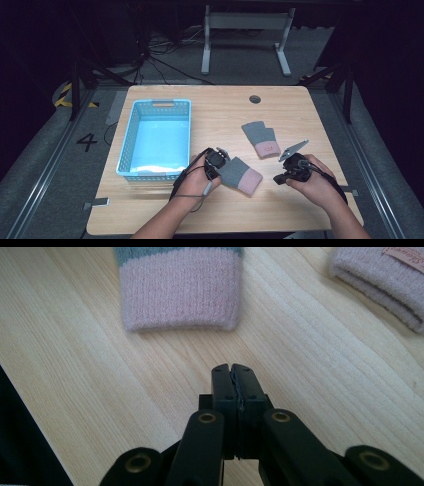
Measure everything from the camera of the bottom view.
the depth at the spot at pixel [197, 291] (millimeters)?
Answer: Around 141 mm.
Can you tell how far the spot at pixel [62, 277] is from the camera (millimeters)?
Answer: About 172 mm.
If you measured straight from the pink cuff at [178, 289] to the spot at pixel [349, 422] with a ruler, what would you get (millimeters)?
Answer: Looks like 140 mm.
